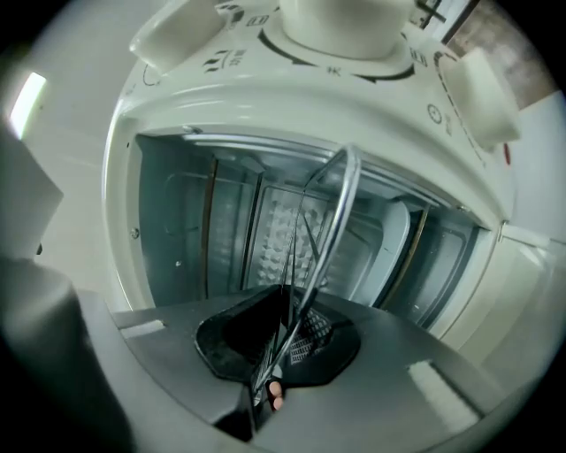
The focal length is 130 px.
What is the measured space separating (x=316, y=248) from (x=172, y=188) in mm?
265

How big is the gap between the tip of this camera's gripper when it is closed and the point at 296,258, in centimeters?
19.5

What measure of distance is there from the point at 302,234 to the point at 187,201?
0.753 feet

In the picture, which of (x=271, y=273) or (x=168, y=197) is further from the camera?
(x=271, y=273)

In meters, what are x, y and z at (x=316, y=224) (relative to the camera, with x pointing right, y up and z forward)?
(0.067, -0.003, 0.276)

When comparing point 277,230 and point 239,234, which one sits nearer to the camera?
point 239,234

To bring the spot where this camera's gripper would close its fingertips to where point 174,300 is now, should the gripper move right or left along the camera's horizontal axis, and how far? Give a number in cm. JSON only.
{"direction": "left", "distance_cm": 9.1}

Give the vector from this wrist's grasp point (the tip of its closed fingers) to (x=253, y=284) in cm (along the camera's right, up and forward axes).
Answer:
(-7.1, -10.3, 20.9)

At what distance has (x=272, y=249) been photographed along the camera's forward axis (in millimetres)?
296

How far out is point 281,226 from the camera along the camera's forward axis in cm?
28.5

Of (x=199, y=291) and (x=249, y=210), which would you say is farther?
(x=249, y=210)

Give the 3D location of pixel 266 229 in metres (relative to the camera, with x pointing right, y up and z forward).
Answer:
(-0.038, -0.015, 0.289)

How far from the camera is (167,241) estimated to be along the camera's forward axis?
78 mm

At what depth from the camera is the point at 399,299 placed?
9.7cm

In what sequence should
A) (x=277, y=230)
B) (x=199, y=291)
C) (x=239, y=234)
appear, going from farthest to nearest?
1. (x=277, y=230)
2. (x=239, y=234)
3. (x=199, y=291)

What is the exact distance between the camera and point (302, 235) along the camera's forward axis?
0.931ft

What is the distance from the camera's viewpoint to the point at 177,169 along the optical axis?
70mm

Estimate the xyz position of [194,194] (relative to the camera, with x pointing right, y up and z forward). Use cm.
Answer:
(-7.0, 2.2, 9.2)

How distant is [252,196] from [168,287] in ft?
0.63

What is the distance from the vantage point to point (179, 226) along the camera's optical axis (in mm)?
86

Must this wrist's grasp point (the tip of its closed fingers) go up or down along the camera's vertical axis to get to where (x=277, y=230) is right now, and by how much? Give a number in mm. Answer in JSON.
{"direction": "up", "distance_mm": 36}

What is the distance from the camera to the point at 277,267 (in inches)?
11.91

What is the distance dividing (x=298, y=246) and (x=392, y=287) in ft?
0.68

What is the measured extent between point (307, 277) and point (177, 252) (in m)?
0.27

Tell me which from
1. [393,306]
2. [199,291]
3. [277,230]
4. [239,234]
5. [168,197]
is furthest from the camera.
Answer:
[277,230]

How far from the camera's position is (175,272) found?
0.09 meters

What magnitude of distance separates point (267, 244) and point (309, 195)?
0.14 m
